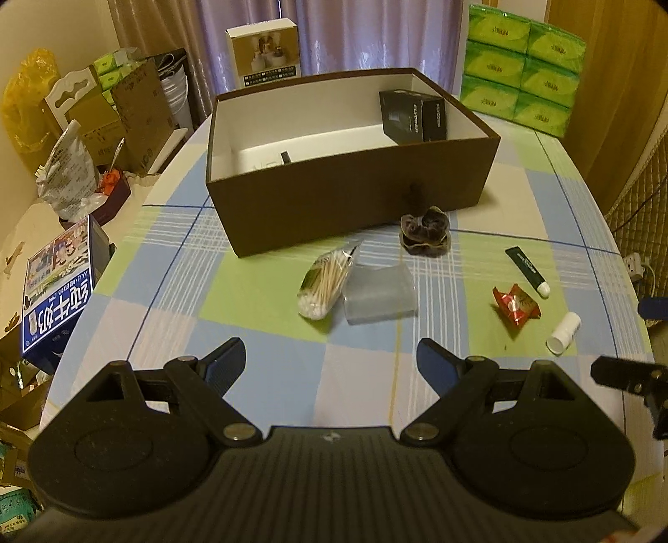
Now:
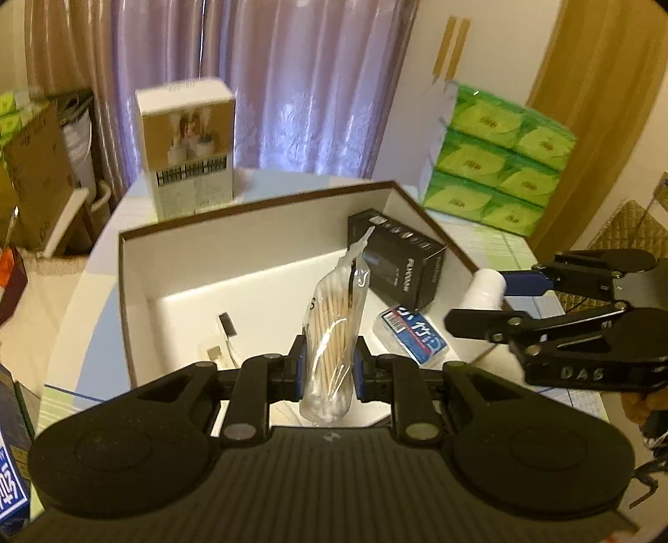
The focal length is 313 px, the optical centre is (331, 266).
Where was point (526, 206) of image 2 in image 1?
[552, 106]
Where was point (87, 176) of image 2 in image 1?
[185, 119]
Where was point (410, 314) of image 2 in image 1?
hidden
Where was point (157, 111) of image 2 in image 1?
[241, 35]
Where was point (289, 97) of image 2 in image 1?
[364, 46]
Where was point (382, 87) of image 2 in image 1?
[446, 33]
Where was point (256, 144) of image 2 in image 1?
hidden
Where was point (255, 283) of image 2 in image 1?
[312, 140]
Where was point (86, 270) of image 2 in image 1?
[188, 143]
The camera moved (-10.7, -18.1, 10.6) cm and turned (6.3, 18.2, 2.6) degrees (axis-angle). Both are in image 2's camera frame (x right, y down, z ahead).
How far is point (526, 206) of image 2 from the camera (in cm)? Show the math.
Same point in image 1: (552, 106)
Lens distortion: too large to triangulate
Depth: about 53.2 cm
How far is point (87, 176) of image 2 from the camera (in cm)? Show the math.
Same point in image 1: (185, 119)
Lens distortion: too large to triangulate
Depth: about 102.7 cm
